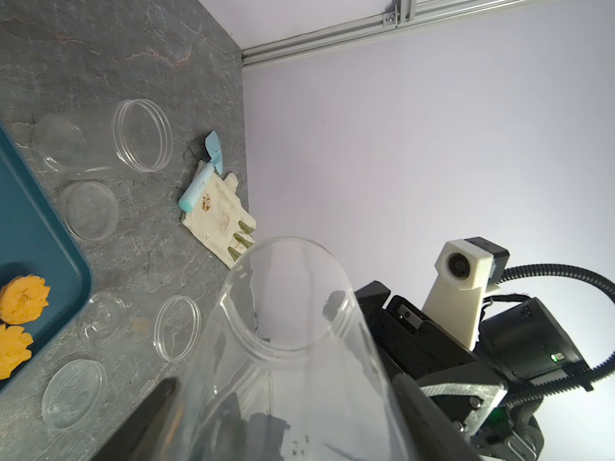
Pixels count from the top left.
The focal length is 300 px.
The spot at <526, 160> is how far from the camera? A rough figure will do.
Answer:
About 68 centimeters.
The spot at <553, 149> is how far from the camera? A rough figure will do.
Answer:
About 67 centimeters.
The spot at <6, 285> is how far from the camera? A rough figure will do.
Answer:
About 23 centimeters.
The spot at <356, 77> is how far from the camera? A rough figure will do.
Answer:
About 74 centimeters.
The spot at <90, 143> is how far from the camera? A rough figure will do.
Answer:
About 33 centimeters.
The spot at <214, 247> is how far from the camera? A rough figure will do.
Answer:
About 57 centimeters.
